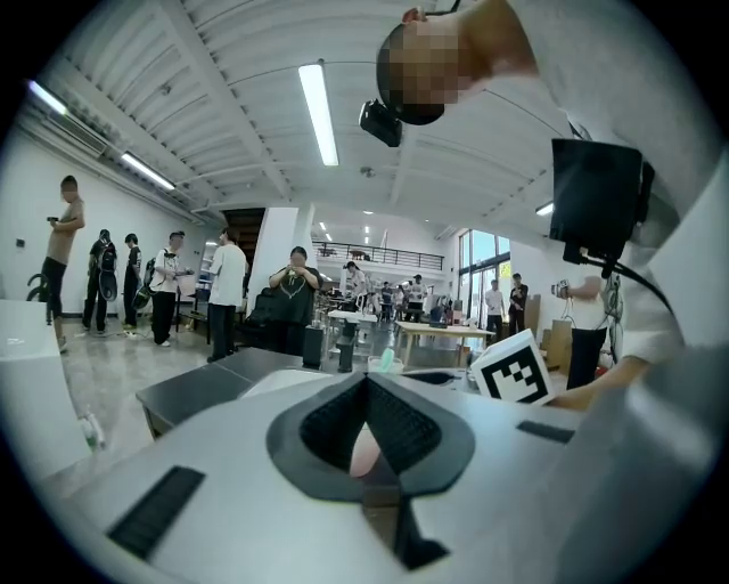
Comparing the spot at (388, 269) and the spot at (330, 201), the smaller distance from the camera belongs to the spot at (330, 201).
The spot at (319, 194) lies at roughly 2.6 m from the camera.
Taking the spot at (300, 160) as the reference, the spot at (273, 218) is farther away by 0.5 m.
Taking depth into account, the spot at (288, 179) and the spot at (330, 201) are 0.9 m apart.
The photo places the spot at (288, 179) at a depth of 2.5 m.
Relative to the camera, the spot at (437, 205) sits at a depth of 2.5 m.
